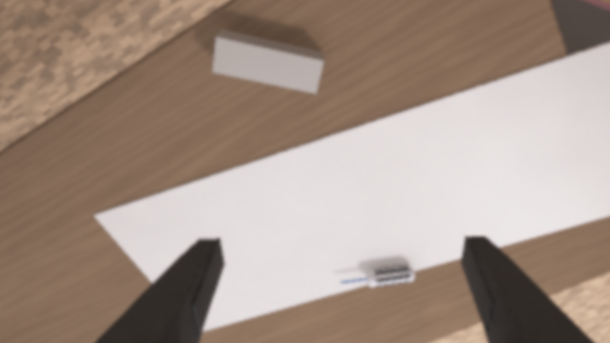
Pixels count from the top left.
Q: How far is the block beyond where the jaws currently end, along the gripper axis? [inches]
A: 8.7 in
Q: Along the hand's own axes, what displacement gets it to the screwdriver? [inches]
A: right: 2.0 in, down: 10.2 in, forward: 9.7 in
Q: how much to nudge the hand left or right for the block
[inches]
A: left: 2.4 in
